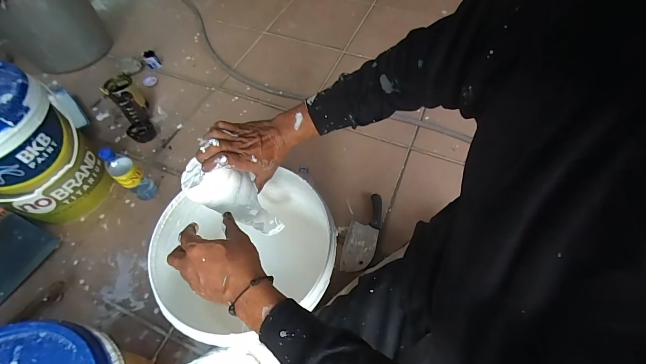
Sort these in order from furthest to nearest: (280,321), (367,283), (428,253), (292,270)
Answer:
(292,270) → (367,283) → (428,253) → (280,321)

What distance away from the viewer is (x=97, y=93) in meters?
1.142

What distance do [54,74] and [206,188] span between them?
1299 mm

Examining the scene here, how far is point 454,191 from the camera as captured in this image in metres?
0.921

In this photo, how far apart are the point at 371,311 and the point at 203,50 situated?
1292mm

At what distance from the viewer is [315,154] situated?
0.963 meters

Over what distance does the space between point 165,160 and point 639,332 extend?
1.110 m

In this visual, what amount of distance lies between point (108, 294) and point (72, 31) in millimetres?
1039

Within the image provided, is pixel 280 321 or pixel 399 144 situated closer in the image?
pixel 280 321

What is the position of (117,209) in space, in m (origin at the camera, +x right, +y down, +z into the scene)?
(-0.633, 0.083, 0.928)

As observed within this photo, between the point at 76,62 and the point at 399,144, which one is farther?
the point at 76,62

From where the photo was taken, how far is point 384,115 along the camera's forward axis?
0.484m

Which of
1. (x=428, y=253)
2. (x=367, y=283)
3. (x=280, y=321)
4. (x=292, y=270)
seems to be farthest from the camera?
(x=292, y=270)

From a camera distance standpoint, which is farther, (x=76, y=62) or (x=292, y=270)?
(x=76, y=62)

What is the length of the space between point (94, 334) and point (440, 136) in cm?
101.6

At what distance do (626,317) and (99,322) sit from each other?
997 millimetres

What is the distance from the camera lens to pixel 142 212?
0.921 m

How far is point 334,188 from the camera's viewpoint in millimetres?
936

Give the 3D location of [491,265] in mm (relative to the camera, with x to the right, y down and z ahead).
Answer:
(151, 75, 271)

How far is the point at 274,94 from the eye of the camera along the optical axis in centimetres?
115.1

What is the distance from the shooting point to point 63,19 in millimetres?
1134

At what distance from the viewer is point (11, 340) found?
479 millimetres

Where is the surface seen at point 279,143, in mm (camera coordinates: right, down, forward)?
(-72, -63, 495)
